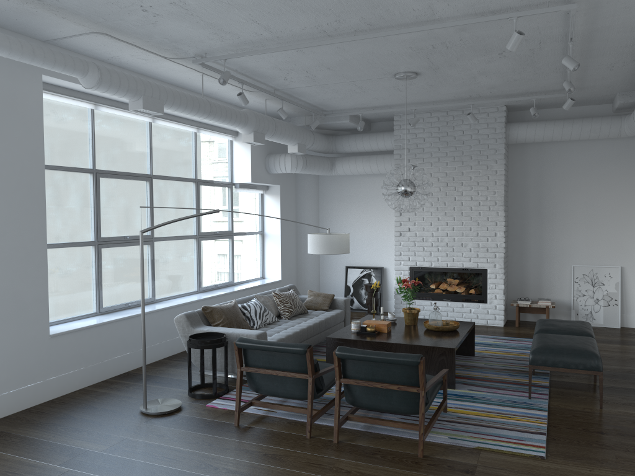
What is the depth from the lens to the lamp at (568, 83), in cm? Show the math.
Opposite edges: (566, 71), (572, 92)
Real size across the view ~ 23.2 cm
Size in pixels = sqrt((572 - 566)**2 + (92 - 71)**2) = 22 px
Focal length ~ 550 px
Distance = focal length * real size / size in pixels = 550 * 23.2 / 22 = 580.0 cm
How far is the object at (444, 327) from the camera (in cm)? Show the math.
Opposite edges: (423, 324), (459, 326)
Real size across the view ~ 38.9 cm
Size in pixels = sqrt((459 - 423)**2 + (326 - 324)**2) = 36 px
Distance = focal length * real size / size in pixels = 550 * 38.9 / 36 = 594.3 cm
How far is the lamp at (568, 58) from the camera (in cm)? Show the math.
Opposite edges: (568, 42), (577, 69)
Real size across the view ~ 25.3 cm
Size in pixels = sqrt((577 - 568)**2 + (69 - 42)**2) = 28 px
Distance = focal length * real size / size in pixels = 550 * 25.3 / 28 = 497.0 cm
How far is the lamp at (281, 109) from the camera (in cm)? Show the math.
Opposite edges: (281, 100), (286, 117)
Real size across the view ~ 23.4 cm
Size in pixels = sqrt((286 - 281)**2 + (117 - 100)**2) = 18 px
Distance = focal length * real size / size in pixels = 550 * 23.4 / 18 = 715.0 cm
